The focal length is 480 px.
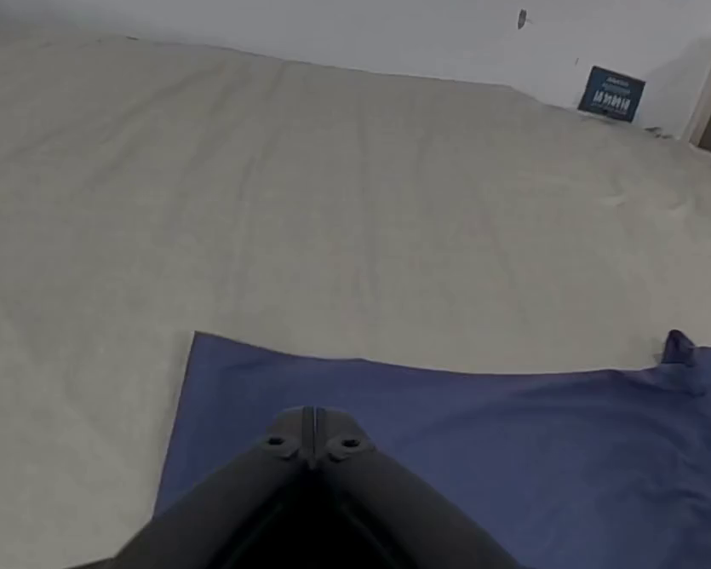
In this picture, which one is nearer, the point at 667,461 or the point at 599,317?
the point at 667,461

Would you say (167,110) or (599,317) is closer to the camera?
(599,317)

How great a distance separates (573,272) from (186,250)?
1.377 ft

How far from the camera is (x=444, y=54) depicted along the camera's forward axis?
986 millimetres

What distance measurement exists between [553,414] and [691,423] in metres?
0.159

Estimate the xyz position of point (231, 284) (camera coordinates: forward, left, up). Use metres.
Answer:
(0.406, 0.106, -0.001)

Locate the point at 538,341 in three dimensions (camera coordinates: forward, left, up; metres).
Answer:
(0.435, -0.171, -0.058)

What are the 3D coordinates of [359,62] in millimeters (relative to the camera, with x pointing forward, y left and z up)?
(992, -15, 490)

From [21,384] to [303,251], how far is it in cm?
27.4

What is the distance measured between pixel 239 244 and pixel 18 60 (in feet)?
2.114

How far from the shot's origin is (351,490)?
8.4 centimetres

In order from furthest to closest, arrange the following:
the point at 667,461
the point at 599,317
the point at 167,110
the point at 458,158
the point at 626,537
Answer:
the point at 458,158
the point at 167,110
the point at 599,317
the point at 667,461
the point at 626,537

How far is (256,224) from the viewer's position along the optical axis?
47.1cm

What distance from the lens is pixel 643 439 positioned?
1.206 feet

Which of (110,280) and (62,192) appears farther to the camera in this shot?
(62,192)

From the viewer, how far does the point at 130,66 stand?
71.6cm

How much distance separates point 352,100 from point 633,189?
1.676 feet

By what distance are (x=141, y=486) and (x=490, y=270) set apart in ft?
1.261

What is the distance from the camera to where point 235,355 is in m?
0.355

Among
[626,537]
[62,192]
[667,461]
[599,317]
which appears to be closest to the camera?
[626,537]

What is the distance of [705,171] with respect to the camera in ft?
2.871

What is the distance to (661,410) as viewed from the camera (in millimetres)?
389

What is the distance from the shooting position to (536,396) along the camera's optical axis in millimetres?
386
